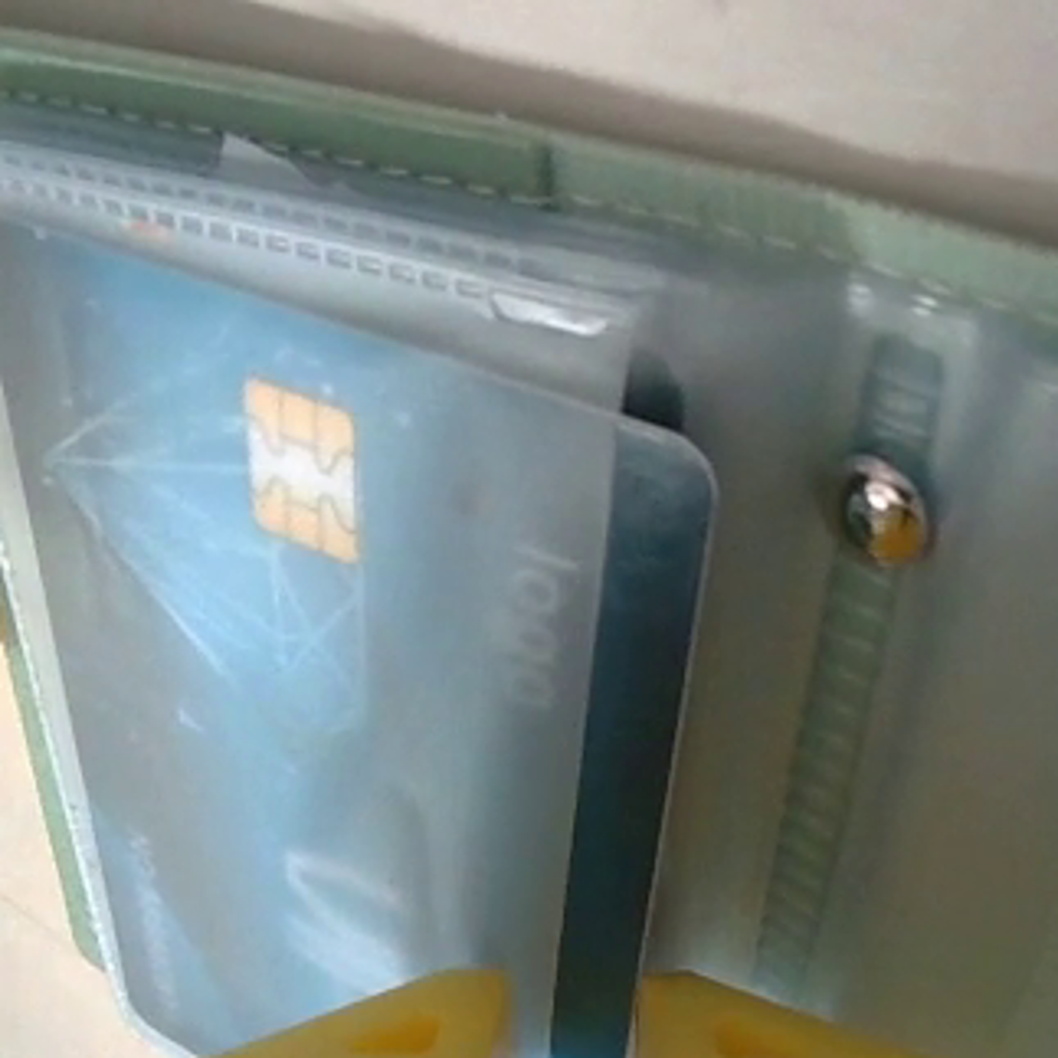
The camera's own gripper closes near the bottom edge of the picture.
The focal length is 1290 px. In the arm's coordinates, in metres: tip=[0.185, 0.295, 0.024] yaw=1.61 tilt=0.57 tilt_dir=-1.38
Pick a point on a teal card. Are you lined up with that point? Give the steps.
Teal card: pixel (646, 771)
Spot straight below the gripper: (581, 1022)
Offset right in the picture ≈ 0.004 m
Offset up in the picture ≈ 0.026 m
Picture right, in the arm's axes = (cos(yaw), sin(yaw)) = (cos(1.61), sin(1.61)) = (-0.039, 0.999)
Picture up, in the arm's axes = (-sin(yaw), cos(yaw)) = (-0.999, -0.039)
Move = offset right · picture right + offset up · picture up = 0.004 · (-0.039, 0.999) + 0.026 · (-0.999, -0.039) = (-0.026, 0.003) m
Target = tip + move = (0.185, 0.295) + (-0.026, 0.003) = (0.159, 0.298) m
Length of the move = √((-0.026)² + 0.003²) = 0.026 m
Lined up (within 0.02 m)? 0.026 ≥ 0.02, so no
